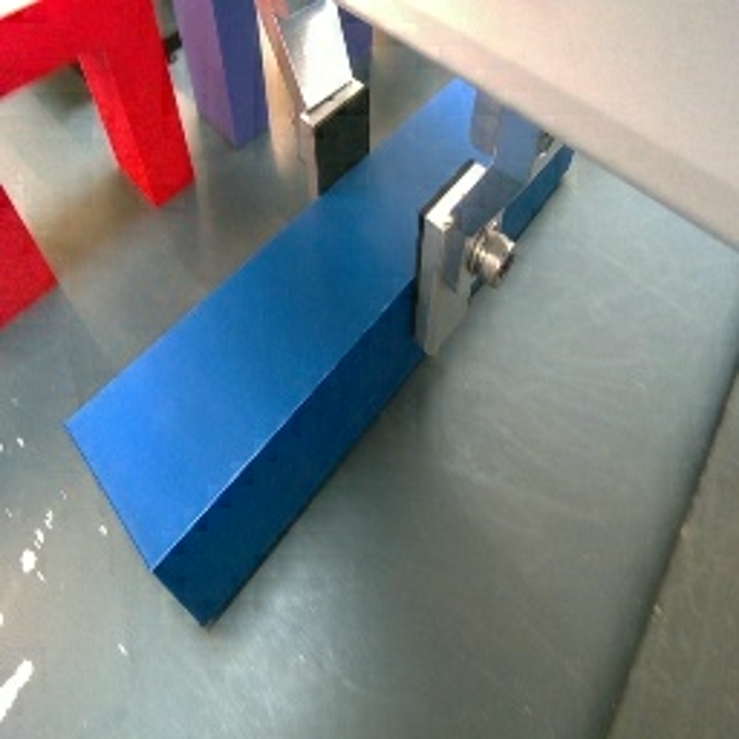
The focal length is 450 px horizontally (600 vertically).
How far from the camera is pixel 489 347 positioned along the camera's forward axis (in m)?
0.163

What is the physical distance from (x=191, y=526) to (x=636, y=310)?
6.59 inches

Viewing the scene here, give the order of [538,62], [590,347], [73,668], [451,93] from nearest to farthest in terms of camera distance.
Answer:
[538,62] < [73,668] < [590,347] < [451,93]

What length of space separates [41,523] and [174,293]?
71mm

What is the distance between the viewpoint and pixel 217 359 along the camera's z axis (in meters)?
0.127

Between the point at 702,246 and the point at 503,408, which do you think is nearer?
the point at 503,408

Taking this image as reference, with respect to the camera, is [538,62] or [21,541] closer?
[538,62]

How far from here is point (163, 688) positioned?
0.377ft

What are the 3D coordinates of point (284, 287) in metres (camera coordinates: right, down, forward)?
(-0.024, -0.019, 0.139)

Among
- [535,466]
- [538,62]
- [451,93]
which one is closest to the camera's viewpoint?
[538,62]

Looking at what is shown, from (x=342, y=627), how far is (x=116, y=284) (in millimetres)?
126

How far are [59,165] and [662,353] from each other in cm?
25.4

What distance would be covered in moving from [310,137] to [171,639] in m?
0.119

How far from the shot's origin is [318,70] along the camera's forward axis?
0.466 feet

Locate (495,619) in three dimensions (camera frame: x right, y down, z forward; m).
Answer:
(0.037, 0.052, 0.125)

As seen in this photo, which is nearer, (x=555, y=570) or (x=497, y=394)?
(x=555, y=570)

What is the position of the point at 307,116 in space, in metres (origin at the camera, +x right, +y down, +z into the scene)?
(-0.017, -0.061, 0.144)

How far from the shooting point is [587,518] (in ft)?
0.453

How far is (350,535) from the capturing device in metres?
0.133

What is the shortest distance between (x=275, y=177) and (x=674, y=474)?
173mm

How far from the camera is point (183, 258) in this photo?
17.6 centimetres

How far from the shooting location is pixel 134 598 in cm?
12.4

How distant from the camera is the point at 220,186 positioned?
7.64 inches
